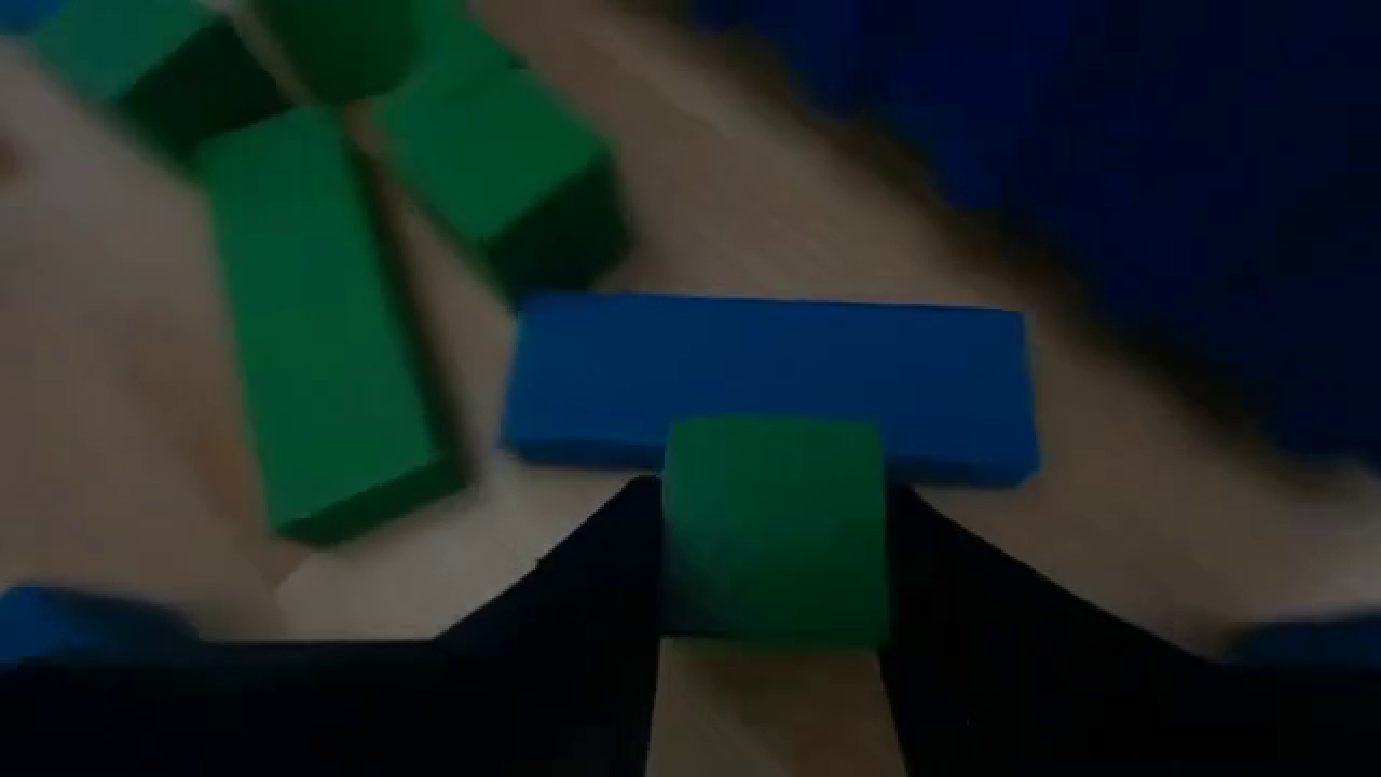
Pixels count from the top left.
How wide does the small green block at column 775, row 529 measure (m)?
0.028m
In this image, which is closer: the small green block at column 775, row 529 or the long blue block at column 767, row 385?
the small green block
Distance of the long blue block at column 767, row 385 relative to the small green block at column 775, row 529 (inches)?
1.3in
